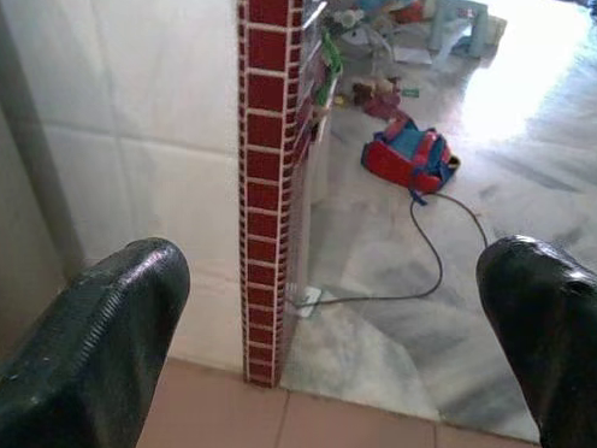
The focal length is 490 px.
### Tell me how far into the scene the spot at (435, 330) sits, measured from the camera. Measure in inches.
Approx. 42 in

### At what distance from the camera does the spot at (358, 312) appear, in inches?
Approx. 43 in

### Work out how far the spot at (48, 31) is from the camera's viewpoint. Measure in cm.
Approx. 61 cm

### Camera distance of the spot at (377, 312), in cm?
Approx. 110 cm

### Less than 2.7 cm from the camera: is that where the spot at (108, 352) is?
No

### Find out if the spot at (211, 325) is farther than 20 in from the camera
Yes

